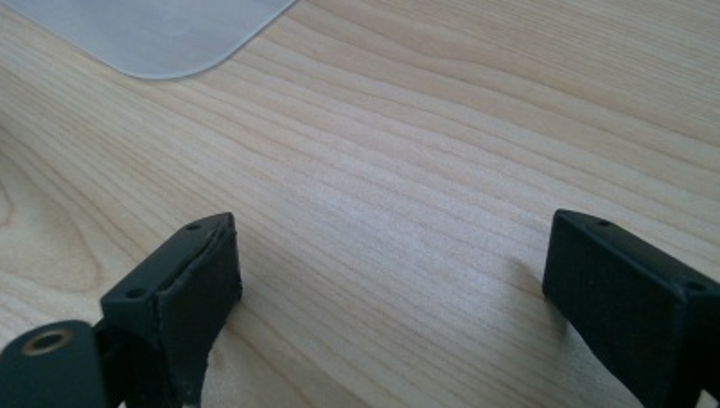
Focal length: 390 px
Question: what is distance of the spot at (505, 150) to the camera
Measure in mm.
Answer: 122mm.

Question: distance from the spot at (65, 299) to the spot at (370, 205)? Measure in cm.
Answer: 8.3cm.

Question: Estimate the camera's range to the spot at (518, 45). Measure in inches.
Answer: 5.7in.

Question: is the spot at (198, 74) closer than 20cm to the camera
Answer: Yes.

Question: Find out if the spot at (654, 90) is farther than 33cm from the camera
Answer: No.

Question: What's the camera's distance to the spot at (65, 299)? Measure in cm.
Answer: 9.9cm.

